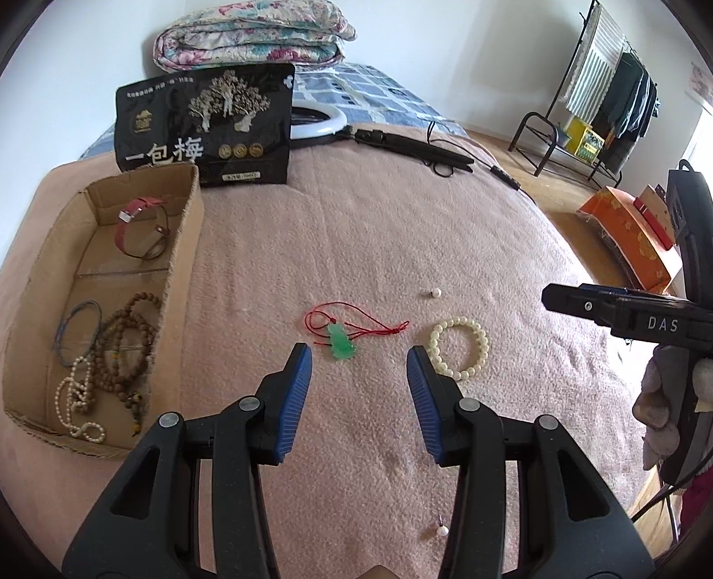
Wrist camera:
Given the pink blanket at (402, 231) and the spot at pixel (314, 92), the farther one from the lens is the spot at pixel (314, 92).
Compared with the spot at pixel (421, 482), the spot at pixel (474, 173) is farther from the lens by 28.3 centimeters.
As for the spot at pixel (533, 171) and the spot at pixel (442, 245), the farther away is the spot at pixel (533, 171).
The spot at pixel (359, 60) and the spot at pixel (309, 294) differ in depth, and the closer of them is the spot at pixel (309, 294).
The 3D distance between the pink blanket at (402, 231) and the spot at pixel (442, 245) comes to 4.8 centimeters.
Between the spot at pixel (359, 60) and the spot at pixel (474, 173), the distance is 124.5 centimeters.
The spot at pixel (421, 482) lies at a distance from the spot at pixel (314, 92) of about 85.0 centimeters.
